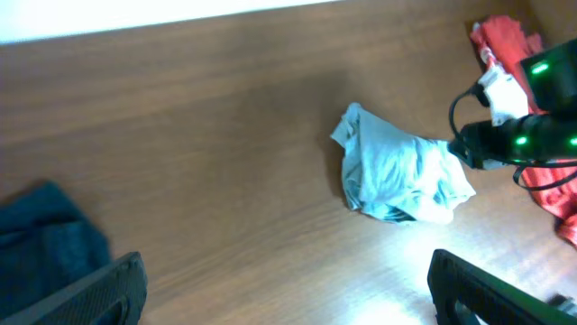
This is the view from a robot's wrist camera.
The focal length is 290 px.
In the gripper's forward direction, the gap from the tips to the navy garment at pixel (52, 245) measures 20 centimeters.
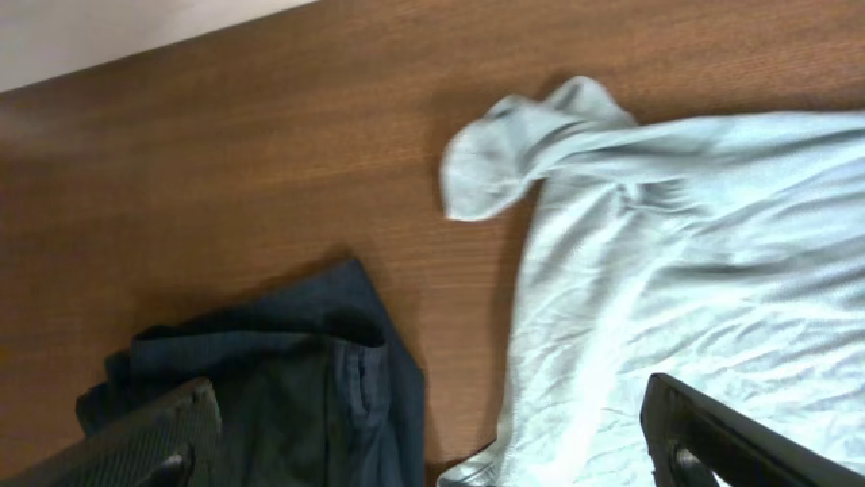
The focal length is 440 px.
In the gripper's forward direction, the gap from the tips to the navy garment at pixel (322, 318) measures 21 centimeters.
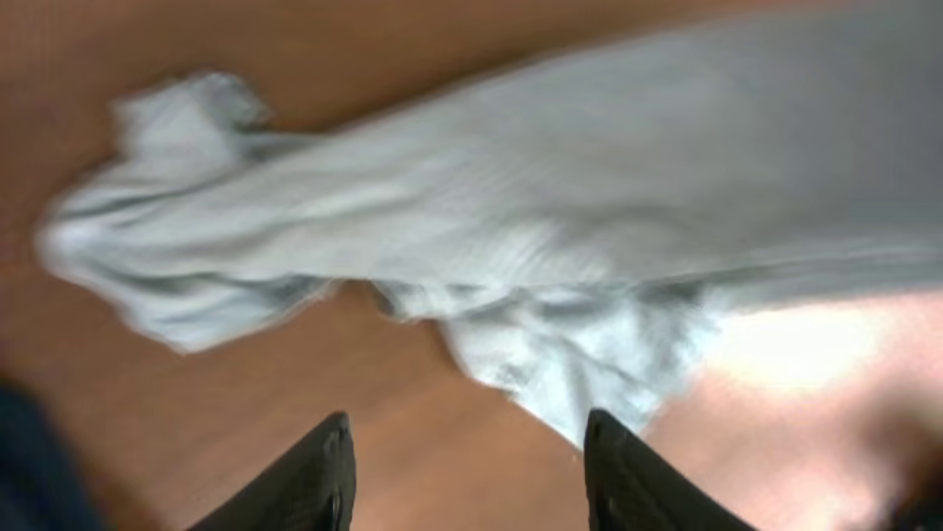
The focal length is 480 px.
In the gripper's forward direction, the gap from the tips to the navy garment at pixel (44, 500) measures 10 centimeters.
